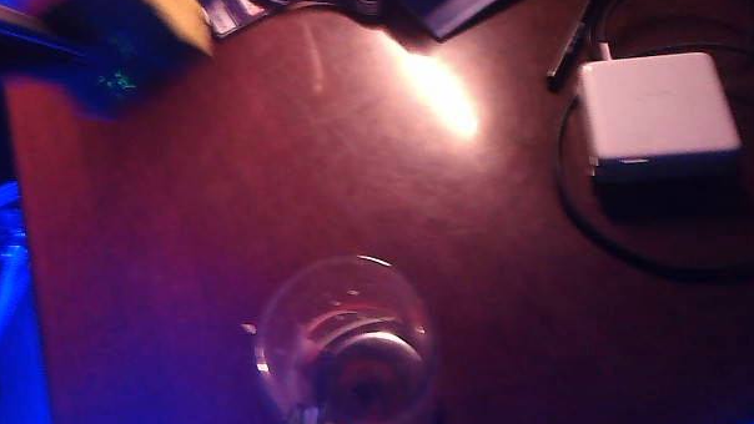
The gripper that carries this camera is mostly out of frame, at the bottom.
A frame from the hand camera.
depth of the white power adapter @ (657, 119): 34.1 centimetres
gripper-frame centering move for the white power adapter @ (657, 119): 17.9 centimetres right, 5.8 centimetres down
